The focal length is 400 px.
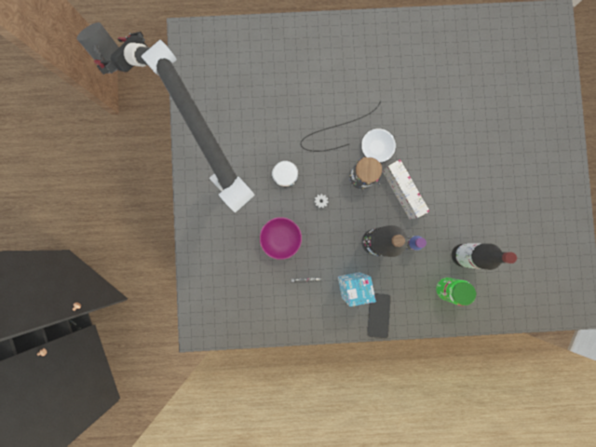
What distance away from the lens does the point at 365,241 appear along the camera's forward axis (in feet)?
4.153

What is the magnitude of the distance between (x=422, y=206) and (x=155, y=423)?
982mm

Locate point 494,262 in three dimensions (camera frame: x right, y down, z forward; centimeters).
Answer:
(53.8, 10.6, 110.7)

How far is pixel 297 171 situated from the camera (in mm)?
1317

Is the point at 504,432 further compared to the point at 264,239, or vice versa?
the point at 264,239

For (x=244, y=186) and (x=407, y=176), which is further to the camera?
(x=407, y=176)

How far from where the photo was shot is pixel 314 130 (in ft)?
4.459

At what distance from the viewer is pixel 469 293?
1.195 m

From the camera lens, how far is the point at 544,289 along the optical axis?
1.337 metres

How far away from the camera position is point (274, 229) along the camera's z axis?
4.373 ft

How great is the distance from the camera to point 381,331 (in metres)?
1.316

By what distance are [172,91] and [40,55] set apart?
982mm

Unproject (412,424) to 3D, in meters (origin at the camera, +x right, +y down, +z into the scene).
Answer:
(0.278, 0.490, 0.984)

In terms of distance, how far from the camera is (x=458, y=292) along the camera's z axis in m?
1.195

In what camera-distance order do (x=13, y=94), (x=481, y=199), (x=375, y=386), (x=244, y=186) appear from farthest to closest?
(x=13, y=94) → (x=481, y=199) → (x=375, y=386) → (x=244, y=186)

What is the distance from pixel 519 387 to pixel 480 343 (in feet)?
1.738

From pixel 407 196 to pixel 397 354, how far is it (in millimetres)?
690
